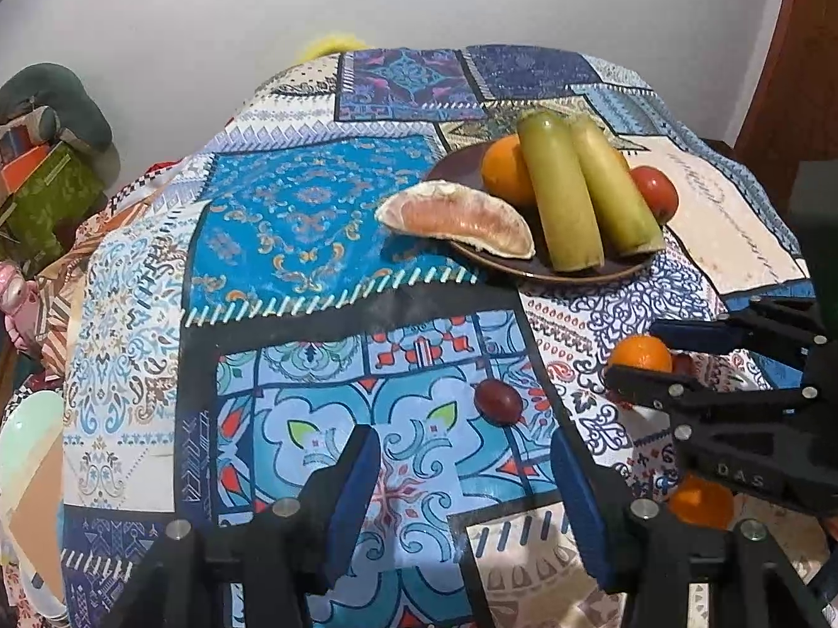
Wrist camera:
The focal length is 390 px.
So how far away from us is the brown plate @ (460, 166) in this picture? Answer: Roughly 31.5 cm from the viewpoint.
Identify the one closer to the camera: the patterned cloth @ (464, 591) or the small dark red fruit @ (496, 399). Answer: Going with the patterned cloth.
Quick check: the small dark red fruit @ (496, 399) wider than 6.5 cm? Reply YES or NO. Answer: NO.
